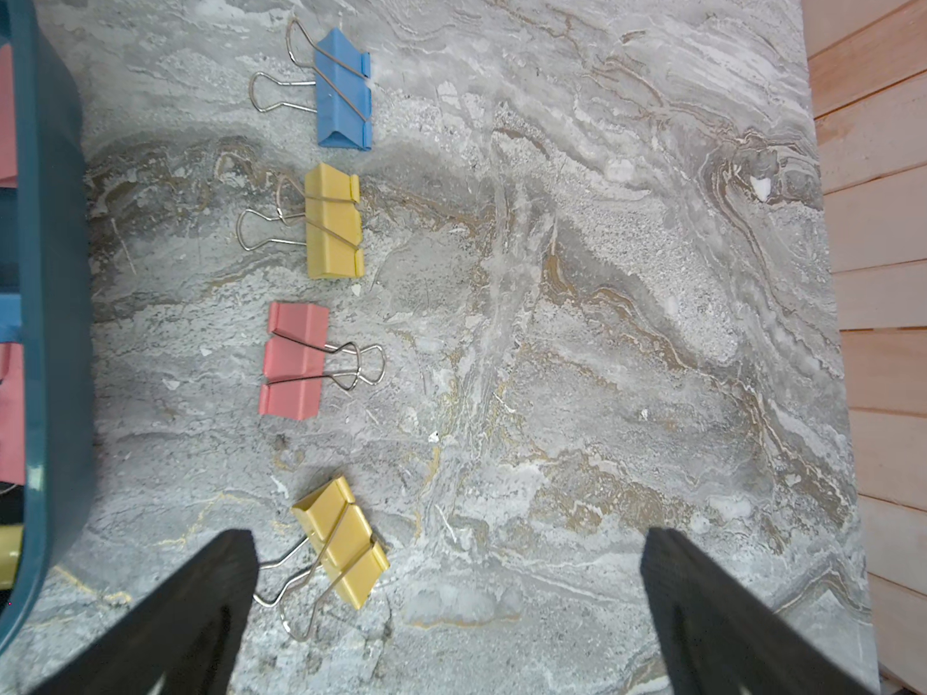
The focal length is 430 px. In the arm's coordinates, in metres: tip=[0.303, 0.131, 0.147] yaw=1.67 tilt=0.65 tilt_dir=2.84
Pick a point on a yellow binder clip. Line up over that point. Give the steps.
Yellow binder clip: at (352, 558)
Spot straight below the gripper: (380, 443)
Offset right in the picture: about -0.014 m
Offset up in the picture: about -0.047 m
Picture right, in the arm's axes = (cos(yaw), sin(yaw)) = (cos(1.67), sin(1.67)) = (-0.099, 0.995)
Picture up, in the arm's axes = (-sin(yaw), cos(yaw)) = (-0.995, -0.099)
Move = offset right * picture right + offset up * picture up = -0.014 * (-0.099, 0.995) + (-0.047) * (-0.995, -0.099) = (0.048, -0.009) m
Goal = tip + move = (0.303, 0.131) + (0.048, -0.009) = (0.351, 0.122) m
Distance to move = sqrt(0.048^2 + (-0.009)^2) = 0.049 m
Lined up before the move (within 0.02 m)? 0.049 >= 0.02, so no
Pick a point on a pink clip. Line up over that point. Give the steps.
Pink clip: at (4, 460)
Spot straight below the gripper: (380, 443)
Offset right in the picture: about -0.148 m
Offset up in the picture: about 0.003 m
Picture right, in the arm's axes = (cos(yaw), sin(yaw)) = (cos(1.67), sin(1.67)) = (-0.099, 0.995)
Picture up, in the arm's axes = (-sin(yaw), cos(yaw)) = (-0.995, -0.099)
Move = offset right * picture right + offset up * picture up = -0.148 * (-0.099, 0.995) + 0.003 * (-0.995, -0.099) = (0.012, -0.148) m
Goal = tip + move = (0.303, 0.131) + (0.012, -0.148) = (0.315, -0.017) m
Distance to move = sqrt(0.012^2 + (-0.148)^2) = 0.148 m
Lined up before the move (within 0.02 m)? 0.148 >= 0.02, so no
